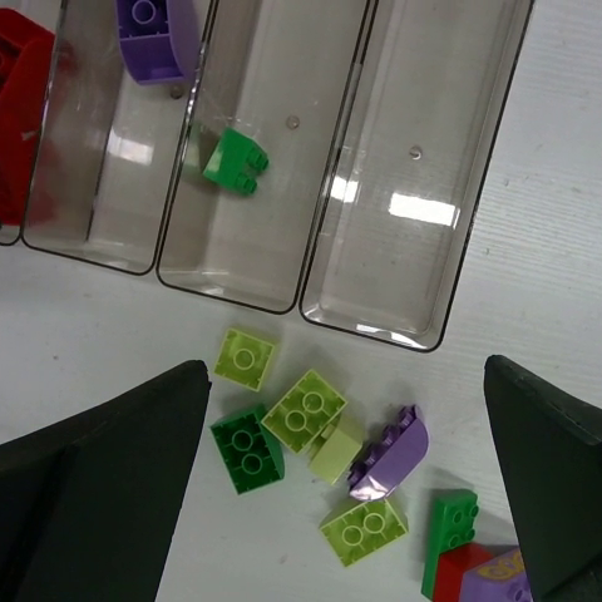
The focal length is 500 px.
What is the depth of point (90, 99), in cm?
29.7
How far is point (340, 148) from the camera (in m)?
0.31
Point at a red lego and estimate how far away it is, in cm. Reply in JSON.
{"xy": [467, 557], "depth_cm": 30.0}
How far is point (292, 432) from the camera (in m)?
0.31
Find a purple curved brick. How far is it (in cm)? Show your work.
Position in the image: (386, 463)
Edge pixels: (355, 497), (423, 422)
Size in the image = √((423 − 355)² + (497 − 422)²) = 101 px
True size ≈ 6.2 cm
Distance from the camera = focal length × true size / size in the image = 500 × 6.2 / 101 = 30.7 cm
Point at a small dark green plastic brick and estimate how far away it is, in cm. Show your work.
Position in the image: (250, 450)
Edge pixels: (236, 414), (264, 484)
Size in the image = √((264 − 236)² + (484 − 414)²) = 75 px
True size ≈ 4.7 cm
Distance from the camera = focal length × true size / size in the image = 500 × 4.7 / 75 = 31.3 cm
